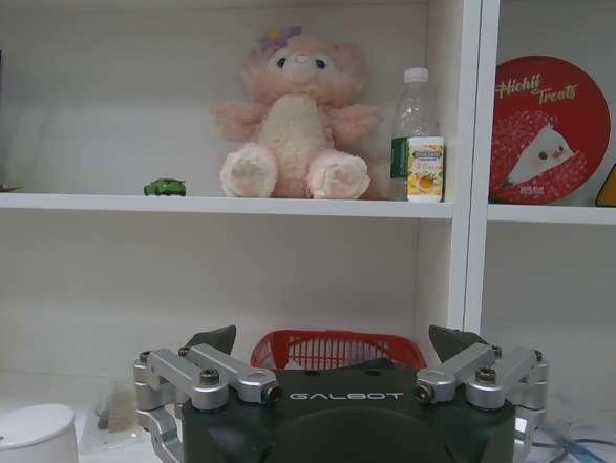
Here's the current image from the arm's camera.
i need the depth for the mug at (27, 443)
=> Approx. 41.6 cm.
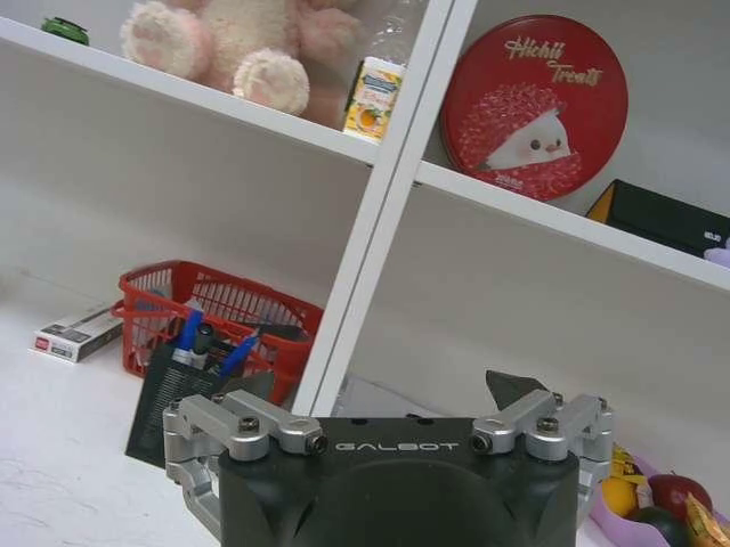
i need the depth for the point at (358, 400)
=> Approx. 63.5 cm.
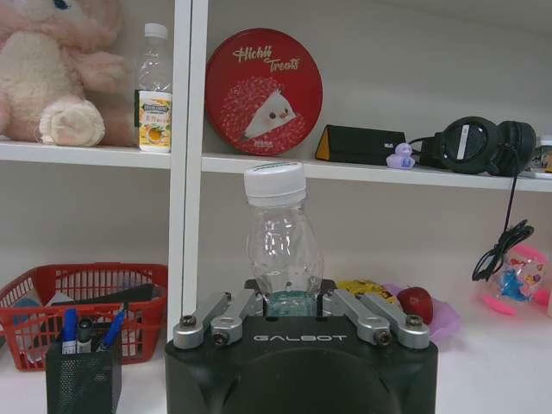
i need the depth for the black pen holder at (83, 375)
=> Approx. 40.2 cm.
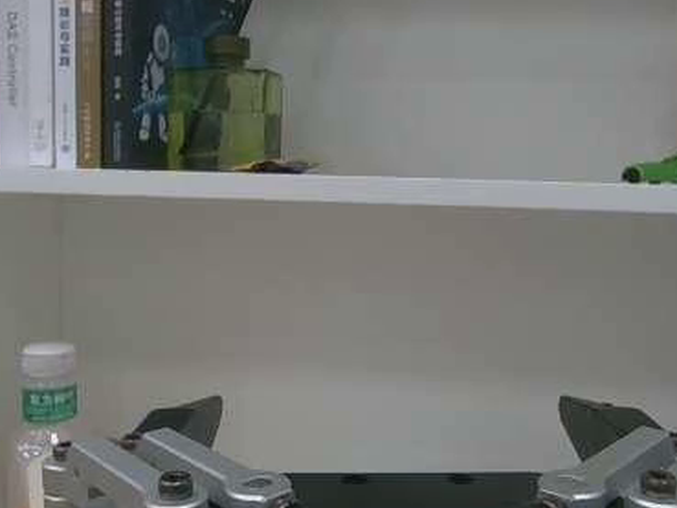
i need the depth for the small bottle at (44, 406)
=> Approx. 56.8 cm.
